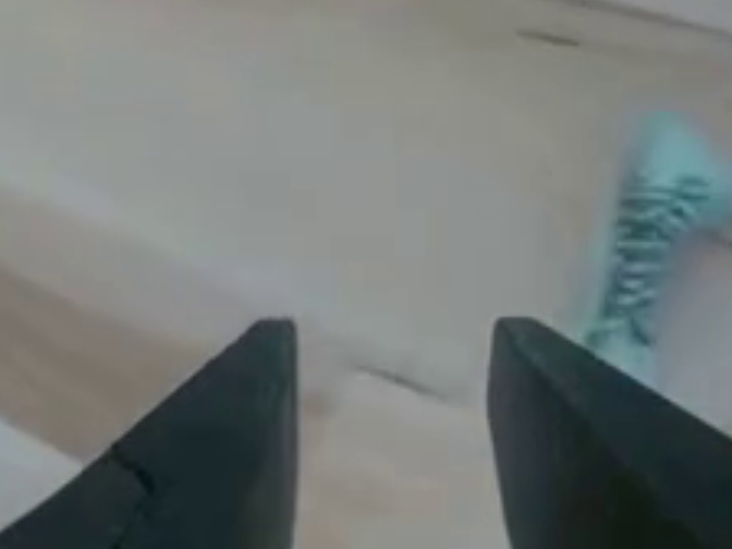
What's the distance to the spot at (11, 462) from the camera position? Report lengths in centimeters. Roughly 20.3 centimeters
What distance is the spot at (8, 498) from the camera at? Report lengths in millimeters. Roughly 200 millimeters
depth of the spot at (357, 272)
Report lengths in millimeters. Roughly 207 millimeters
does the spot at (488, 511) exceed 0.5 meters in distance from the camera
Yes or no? No
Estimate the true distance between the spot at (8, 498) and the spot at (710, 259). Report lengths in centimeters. Roughly 13.7 centimeters
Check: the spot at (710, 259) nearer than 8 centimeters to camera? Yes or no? No
